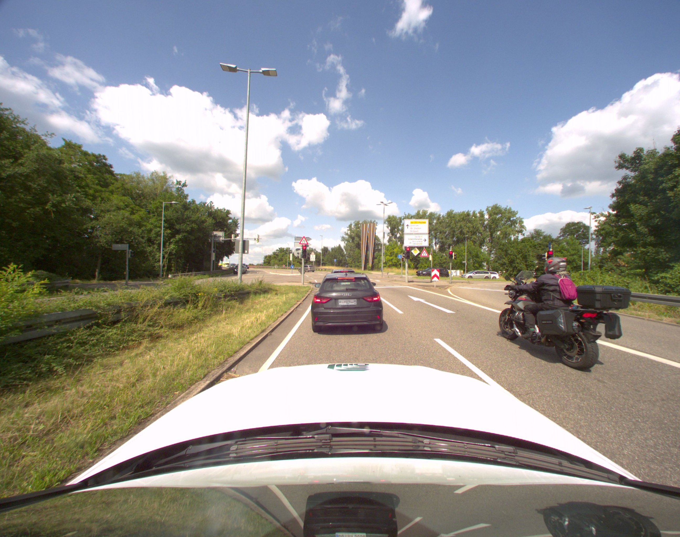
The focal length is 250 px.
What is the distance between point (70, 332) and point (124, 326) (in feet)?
2.31

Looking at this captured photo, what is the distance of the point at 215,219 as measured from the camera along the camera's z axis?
43484mm

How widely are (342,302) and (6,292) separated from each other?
4974 millimetres

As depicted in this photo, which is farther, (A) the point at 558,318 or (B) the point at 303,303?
(B) the point at 303,303

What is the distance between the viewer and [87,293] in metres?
4.42

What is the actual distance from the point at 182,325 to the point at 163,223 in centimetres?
3135

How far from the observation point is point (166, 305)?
19.1ft

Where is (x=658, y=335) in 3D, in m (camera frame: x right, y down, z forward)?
(7.35, 1.59, 5.97)

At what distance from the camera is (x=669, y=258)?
1656 cm

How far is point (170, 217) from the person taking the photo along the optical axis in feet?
98.3

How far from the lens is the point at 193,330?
5.34 metres

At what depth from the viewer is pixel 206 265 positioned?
4771 centimetres

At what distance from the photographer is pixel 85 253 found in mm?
23800

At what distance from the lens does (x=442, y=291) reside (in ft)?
49.6

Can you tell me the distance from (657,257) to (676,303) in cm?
1375

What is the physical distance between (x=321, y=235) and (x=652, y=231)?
167 feet

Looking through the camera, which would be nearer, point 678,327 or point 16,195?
point 678,327

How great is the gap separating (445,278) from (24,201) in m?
39.0

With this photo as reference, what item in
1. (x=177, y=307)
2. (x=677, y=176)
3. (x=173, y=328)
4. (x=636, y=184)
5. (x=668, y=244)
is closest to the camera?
(x=173, y=328)

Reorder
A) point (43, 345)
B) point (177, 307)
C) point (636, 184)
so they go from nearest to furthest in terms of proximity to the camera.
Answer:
point (43, 345) → point (177, 307) → point (636, 184)

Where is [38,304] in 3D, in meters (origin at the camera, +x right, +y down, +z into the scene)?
(-3.68, 0.44, 3.06)

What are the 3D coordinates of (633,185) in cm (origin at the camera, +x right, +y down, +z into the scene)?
(2333, -651, 2056)

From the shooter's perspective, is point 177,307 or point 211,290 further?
point 211,290
